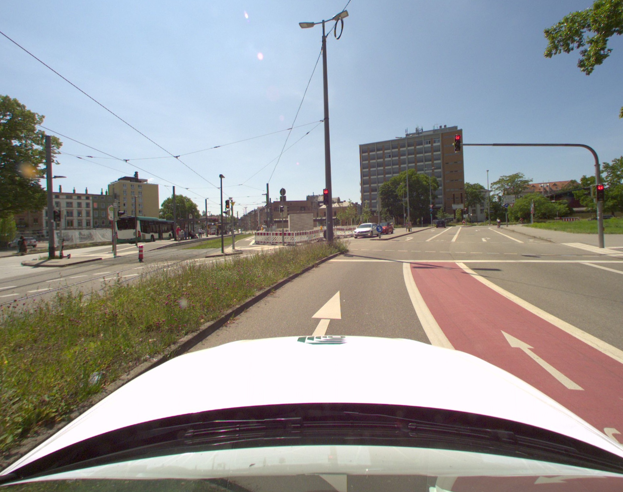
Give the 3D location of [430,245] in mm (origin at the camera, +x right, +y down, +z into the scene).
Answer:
(7585, -83, 18642)

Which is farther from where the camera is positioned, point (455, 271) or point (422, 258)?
point (422, 258)

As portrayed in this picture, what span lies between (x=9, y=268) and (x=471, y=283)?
780 inches

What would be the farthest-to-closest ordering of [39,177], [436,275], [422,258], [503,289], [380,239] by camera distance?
[380,239]
[39,177]
[422,258]
[436,275]
[503,289]

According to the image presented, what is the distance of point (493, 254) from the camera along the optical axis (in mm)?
13378

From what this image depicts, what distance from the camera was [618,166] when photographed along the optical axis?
68844 mm

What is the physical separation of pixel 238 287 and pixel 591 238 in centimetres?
2293

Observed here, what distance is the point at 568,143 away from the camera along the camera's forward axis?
14.4 meters

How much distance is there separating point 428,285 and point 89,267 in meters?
14.8

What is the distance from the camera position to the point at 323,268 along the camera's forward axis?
1009cm

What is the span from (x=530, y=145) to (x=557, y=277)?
10.0 m

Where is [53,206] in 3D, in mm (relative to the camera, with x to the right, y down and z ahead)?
(-15294, -2365, 17641)

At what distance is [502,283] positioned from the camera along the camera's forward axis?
7220 millimetres

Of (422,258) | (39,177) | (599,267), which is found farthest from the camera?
(39,177)

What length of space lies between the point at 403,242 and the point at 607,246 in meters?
10.7

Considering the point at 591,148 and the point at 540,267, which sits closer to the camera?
the point at 540,267

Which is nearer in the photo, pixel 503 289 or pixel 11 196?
pixel 503 289

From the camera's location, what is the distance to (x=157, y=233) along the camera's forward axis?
38.2 metres

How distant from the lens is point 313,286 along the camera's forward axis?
7410mm

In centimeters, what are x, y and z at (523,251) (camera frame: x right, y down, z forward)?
(1029, 24, 1415)

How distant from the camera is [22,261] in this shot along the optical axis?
18.2m

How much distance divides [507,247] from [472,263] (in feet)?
24.1

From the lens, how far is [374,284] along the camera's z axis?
740 cm
